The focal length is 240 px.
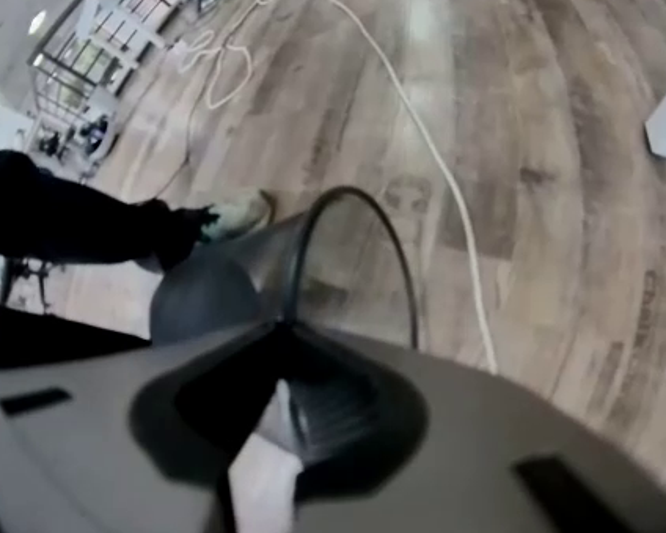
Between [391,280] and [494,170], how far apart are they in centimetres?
21.7

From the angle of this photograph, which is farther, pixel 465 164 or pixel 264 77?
pixel 264 77

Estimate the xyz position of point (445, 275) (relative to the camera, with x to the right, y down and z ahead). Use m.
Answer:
(0.151, 0.016, 0.318)

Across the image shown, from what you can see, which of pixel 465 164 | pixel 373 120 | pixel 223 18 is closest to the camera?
pixel 465 164

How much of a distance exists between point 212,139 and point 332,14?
0.52 m

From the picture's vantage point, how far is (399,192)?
35.0cm

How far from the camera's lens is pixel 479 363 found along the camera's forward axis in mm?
292

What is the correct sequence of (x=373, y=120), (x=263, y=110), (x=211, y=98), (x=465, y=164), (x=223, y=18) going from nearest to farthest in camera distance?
(x=465, y=164)
(x=373, y=120)
(x=263, y=110)
(x=211, y=98)
(x=223, y=18)

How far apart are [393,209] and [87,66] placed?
10.698ft

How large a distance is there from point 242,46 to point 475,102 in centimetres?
82.5

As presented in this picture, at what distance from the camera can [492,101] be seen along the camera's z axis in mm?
300

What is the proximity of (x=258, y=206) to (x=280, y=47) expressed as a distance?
54.2cm

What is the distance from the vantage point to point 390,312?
1.119 feet

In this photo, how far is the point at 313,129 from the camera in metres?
0.42

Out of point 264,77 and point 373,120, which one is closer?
point 373,120

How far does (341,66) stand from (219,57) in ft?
2.13

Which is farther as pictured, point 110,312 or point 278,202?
point 110,312

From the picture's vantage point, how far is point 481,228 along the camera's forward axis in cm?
30.5

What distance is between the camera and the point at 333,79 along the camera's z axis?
414 millimetres

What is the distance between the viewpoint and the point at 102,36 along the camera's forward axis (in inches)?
33.74

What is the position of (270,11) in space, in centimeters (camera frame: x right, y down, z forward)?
(-19.3, -97.6, 55.4)

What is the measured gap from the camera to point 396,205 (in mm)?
351

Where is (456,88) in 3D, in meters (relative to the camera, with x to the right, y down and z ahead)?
(0.231, -0.287, 0.322)
